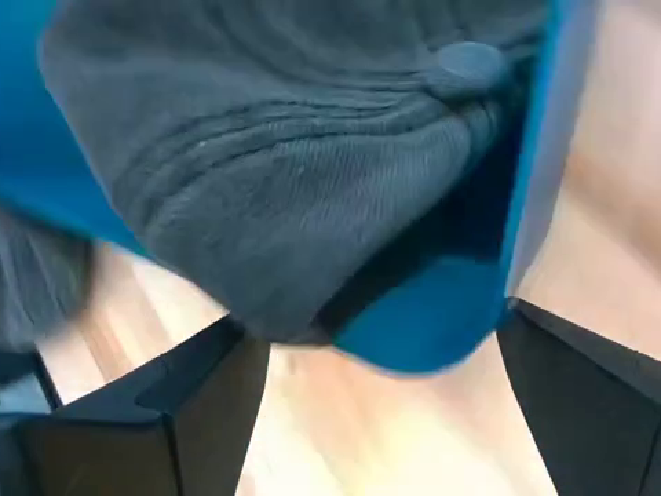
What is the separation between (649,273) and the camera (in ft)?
0.350

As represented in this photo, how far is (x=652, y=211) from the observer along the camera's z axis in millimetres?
106

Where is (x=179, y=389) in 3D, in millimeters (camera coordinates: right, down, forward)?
(-21, 20, 64)

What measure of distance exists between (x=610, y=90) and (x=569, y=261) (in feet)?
0.147

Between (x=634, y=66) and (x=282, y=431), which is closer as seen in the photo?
(x=634, y=66)

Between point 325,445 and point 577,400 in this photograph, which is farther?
point 325,445

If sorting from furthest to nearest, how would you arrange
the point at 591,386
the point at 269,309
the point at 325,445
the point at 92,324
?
the point at 92,324
the point at 325,445
the point at 269,309
the point at 591,386

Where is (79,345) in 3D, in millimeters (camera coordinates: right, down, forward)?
(-166, 64, 302)

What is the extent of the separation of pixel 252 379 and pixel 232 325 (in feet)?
0.039

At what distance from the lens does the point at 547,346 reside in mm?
81

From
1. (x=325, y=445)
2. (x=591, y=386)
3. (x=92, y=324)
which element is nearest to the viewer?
(x=591, y=386)

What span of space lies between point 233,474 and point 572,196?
10.5cm

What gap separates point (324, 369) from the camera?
0.574ft

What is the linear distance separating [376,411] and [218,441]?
0.321 ft

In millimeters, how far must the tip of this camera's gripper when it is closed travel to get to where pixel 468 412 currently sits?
54

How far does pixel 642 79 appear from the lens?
0.105 meters

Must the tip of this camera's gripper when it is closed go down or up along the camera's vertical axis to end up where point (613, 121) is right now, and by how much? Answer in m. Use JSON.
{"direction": "up", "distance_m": 0.051}

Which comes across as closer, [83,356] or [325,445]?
[325,445]

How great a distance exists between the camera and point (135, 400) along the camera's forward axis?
0.062m

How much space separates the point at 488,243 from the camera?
0.130 metres

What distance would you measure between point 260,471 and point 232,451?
13.9cm

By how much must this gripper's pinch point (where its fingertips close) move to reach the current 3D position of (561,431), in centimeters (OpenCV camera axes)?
(2.6, 1.4, -3.0)

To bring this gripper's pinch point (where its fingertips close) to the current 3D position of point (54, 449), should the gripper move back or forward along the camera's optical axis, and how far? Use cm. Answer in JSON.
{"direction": "back", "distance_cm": 6.9}

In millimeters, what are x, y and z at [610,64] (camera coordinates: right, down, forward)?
(71, -46, 108)

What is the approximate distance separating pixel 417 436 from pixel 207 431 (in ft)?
0.335

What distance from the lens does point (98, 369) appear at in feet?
0.948

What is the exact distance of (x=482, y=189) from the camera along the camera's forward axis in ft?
0.427
